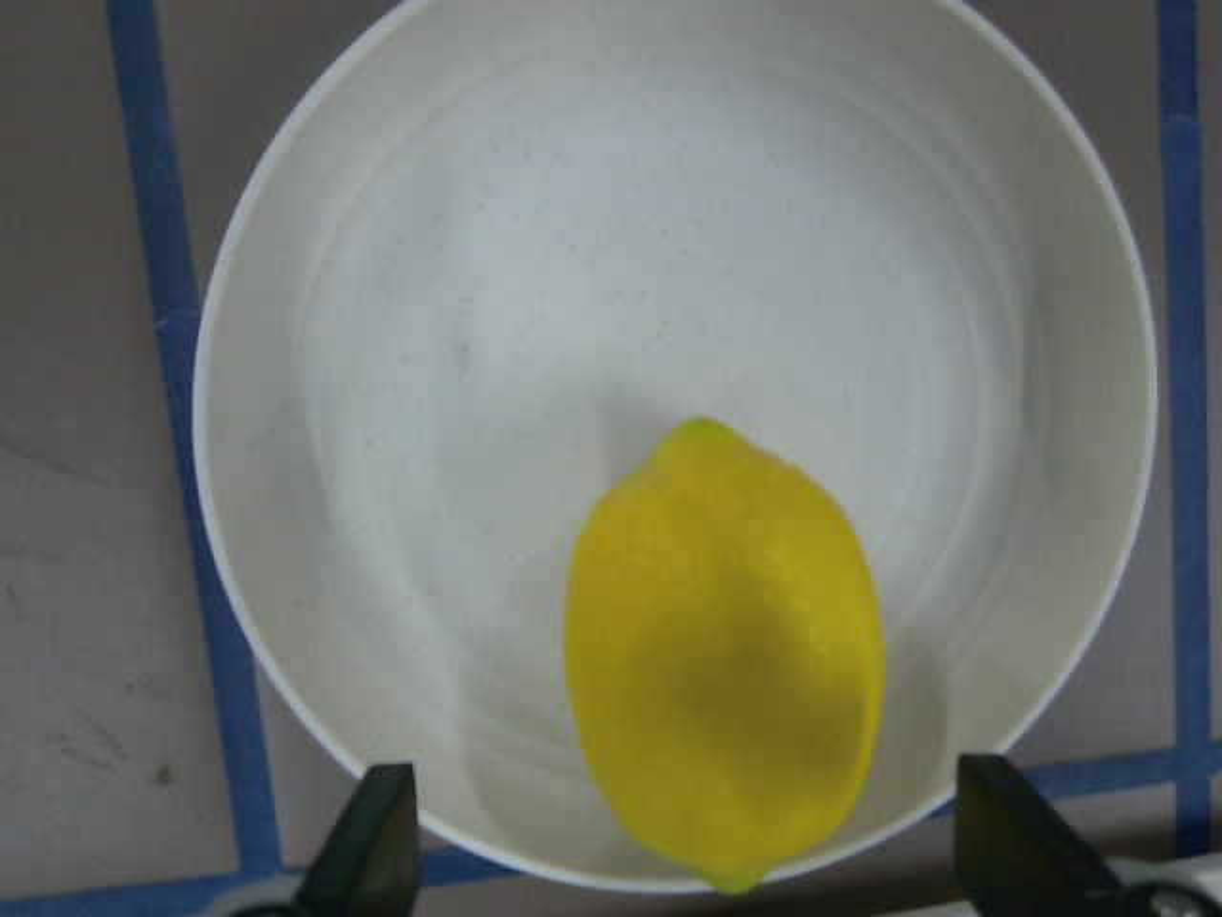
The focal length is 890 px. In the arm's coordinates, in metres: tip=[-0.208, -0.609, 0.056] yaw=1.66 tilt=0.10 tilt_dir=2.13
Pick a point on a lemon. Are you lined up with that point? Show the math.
Lemon: pixel (726, 648)
Going straight down, the gripper lands at: (680, 778)
Offset right in the image ≈ 0.008 m
Offset up in the image ≈ 0.024 m
Image right, in the arm's axes = (cos(yaw), sin(yaw)) = (cos(1.66), sin(1.66)) = (-0.089, 0.996)
Image up, in the arm's axes = (-sin(yaw), cos(yaw)) = (-0.996, -0.089)
Move = offset right × image right + offset up × image up = 0.008 × (-0.089, 0.996) + 0.024 × (-0.996, -0.089) = (-0.025, 0.006) m
Target = tip + move = (-0.208, -0.609) + (-0.025, 0.006) = (-0.233, -0.603) m
Length of the move = √((-0.025)² + 0.006²) = 0.026 m
Lined up (within 0.02 m)? 0.026 ≥ 0.02, so no
